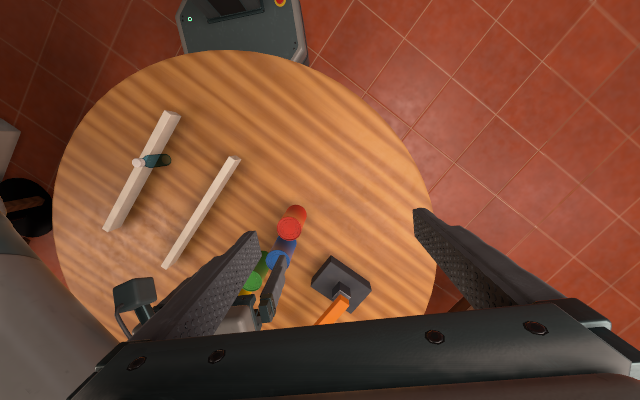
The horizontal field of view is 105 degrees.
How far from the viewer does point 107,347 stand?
0.627 feet

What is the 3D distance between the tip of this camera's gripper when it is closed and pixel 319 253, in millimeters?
554

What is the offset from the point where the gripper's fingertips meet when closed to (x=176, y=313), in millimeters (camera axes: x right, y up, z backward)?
(-75, -22, 97)

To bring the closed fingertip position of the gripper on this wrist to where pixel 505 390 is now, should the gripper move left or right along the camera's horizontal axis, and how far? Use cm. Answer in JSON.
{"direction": "right", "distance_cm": 2.4}

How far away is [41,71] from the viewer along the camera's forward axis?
1414mm

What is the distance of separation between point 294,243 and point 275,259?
9.6 cm

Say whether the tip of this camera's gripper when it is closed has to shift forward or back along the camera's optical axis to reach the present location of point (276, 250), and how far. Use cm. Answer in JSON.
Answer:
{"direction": "forward", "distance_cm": 41.2}

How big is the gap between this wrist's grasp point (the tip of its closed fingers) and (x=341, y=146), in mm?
495

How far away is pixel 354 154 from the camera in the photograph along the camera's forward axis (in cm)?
67.1

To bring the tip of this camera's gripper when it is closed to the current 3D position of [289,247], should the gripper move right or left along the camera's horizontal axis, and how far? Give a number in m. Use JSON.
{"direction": "left", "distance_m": 0.093}

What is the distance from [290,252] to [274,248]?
4.4 centimetres

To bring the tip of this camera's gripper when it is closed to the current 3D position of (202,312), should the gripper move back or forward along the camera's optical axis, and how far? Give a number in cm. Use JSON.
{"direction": "back", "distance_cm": 8.5}

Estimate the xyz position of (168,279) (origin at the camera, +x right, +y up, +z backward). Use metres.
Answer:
(-0.485, -0.255, -0.792)

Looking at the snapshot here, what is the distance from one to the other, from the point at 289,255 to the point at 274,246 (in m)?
0.049

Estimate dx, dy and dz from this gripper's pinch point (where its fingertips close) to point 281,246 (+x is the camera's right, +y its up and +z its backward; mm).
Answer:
(-112, -93, -436)

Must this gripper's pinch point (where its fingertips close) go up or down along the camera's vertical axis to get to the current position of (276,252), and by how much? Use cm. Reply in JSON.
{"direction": "down", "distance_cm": 10.5}

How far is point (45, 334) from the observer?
0.568 feet

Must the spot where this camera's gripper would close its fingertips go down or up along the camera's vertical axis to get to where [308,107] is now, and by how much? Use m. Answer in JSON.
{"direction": "up", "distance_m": 0.271}

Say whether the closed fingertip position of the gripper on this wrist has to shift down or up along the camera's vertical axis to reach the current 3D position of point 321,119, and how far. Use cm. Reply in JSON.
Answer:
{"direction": "up", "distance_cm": 24.1}

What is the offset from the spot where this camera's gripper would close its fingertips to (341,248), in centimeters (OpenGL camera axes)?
(5.2, -11.7, -53.0)
